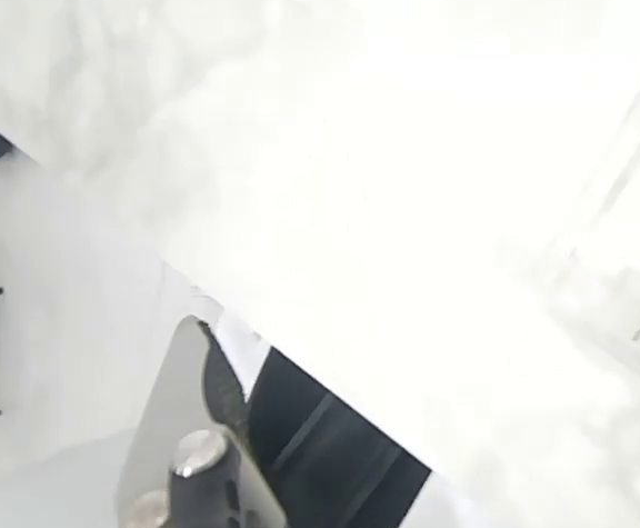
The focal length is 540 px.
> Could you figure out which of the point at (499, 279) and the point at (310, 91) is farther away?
point at (310, 91)
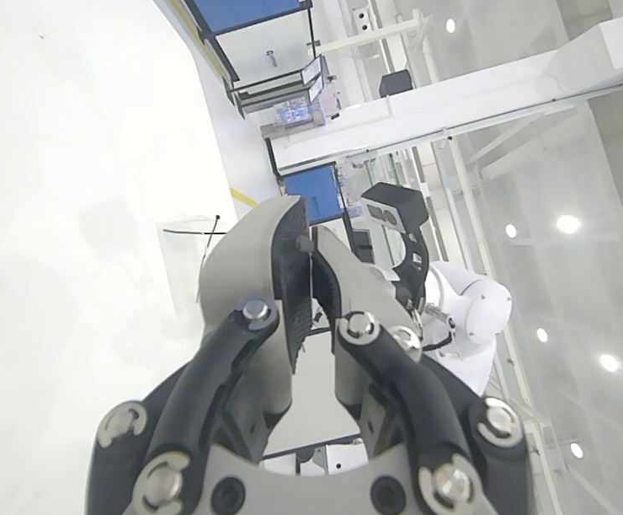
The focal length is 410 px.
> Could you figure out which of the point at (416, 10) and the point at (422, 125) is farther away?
point at (416, 10)
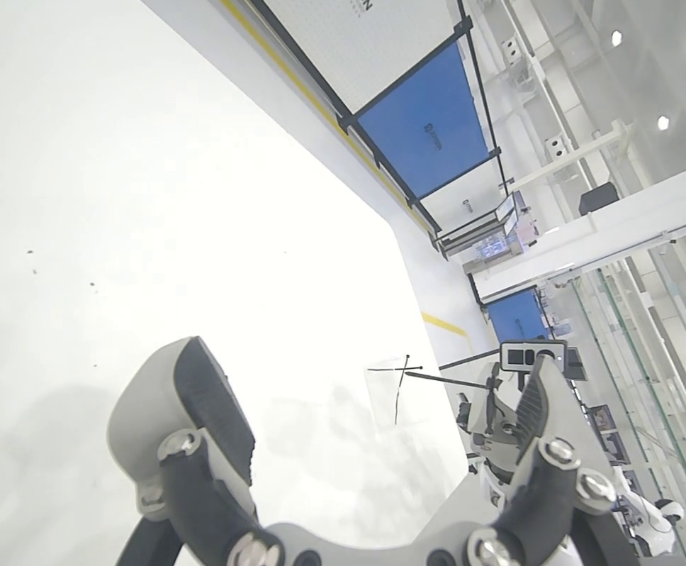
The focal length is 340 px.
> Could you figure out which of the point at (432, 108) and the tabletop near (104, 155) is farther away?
point at (432, 108)
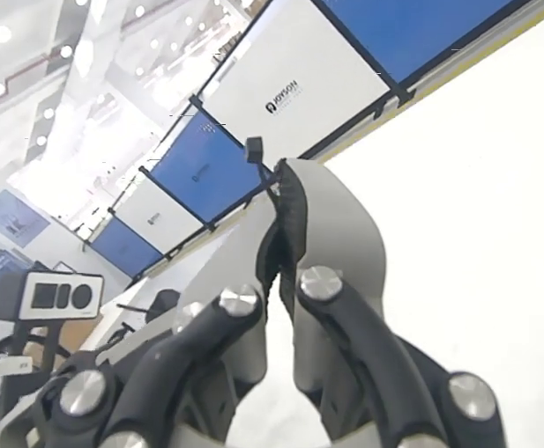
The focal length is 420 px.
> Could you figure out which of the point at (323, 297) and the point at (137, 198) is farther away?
point at (137, 198)
